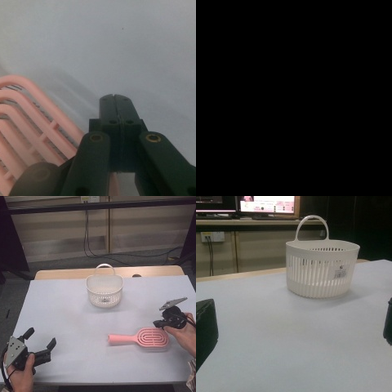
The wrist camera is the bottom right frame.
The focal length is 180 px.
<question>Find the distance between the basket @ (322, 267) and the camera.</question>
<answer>About 33.1 centimeters.</answer>
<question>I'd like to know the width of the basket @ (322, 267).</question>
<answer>Best guess: 14.3 centimeters.</answer>
